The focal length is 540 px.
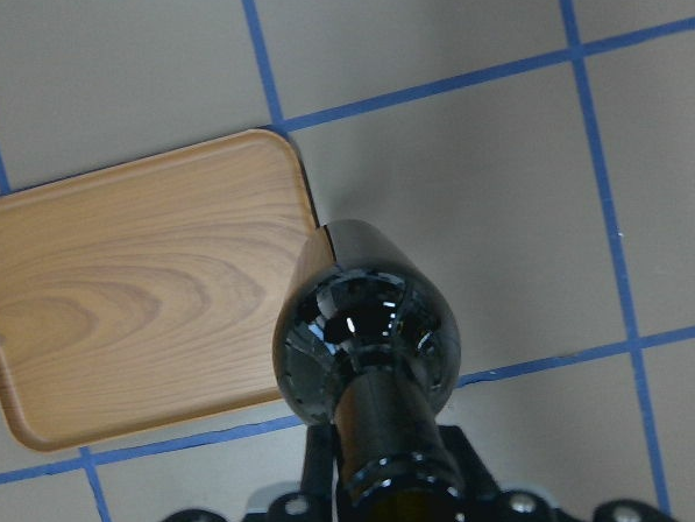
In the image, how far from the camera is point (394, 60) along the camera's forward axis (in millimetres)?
432

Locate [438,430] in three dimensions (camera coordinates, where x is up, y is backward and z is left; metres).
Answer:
(-0.048, -0.153, -0.026)

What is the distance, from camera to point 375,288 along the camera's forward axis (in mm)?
202

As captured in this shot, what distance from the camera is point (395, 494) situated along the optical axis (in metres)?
0.119

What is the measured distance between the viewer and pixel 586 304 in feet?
1.468

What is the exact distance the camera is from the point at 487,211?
1.451 ft

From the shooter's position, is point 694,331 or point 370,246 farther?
point 694,331

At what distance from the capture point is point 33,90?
0.448 m

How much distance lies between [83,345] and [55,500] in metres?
0.151

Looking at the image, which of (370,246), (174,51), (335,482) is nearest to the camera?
(335,482)

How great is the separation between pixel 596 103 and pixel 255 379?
0.361 meters

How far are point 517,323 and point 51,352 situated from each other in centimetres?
40.2

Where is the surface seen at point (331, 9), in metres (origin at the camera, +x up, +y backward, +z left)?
(0.201, -0.431, 0.013)

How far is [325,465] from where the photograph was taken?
0.444ft

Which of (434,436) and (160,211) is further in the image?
(160,211)

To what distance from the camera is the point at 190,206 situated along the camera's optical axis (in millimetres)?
450

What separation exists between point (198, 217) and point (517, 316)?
0.279m

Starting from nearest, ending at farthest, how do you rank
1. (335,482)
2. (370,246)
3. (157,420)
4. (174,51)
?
(335,482) → (370,246) → (174,51) → (157,420)

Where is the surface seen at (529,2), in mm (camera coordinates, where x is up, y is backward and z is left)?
(203, -423, -143)

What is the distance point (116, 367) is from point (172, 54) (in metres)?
0.269

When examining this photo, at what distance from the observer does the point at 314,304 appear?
0.672 ft

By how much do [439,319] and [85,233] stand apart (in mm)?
360

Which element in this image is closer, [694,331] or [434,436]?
[434,436]
